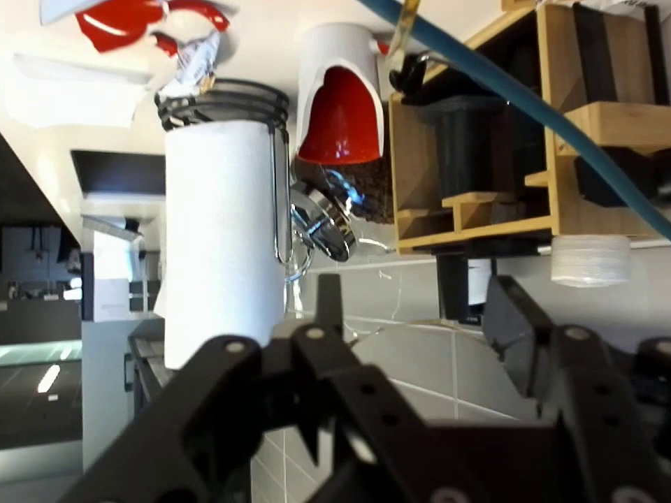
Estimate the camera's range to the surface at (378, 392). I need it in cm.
9.4 cm
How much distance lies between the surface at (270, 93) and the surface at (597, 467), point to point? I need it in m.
0.584 m
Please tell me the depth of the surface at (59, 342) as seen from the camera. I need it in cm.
545.5 cm
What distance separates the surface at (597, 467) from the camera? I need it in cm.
7.5 cm
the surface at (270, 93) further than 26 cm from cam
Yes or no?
Yes
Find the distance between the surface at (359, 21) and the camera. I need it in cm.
46.4 cm
